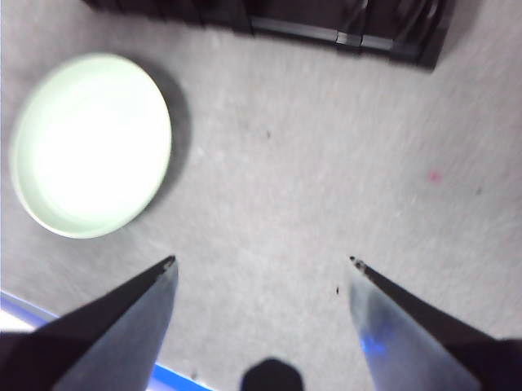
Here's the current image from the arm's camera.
> How far is the green plate at (90,142) away from the plate rack at (342,28)?
[a] 14.8 centimetres [b] 29.8 centimetres [c] 3.7 centimetres [d] 7.4 centimetres
[b] 29.8 centimetres
> What does the green plate measure across?
[a] 19.7 centimetres [b] 9.5 centimetres [c] 40.7 centimetres
[a] 19.7 centimetres
> How much distance separates the camera from the plate rack?
[a] 34.9 centimetres [b] 66.9 centimetres
[a] 34.9 centimetres
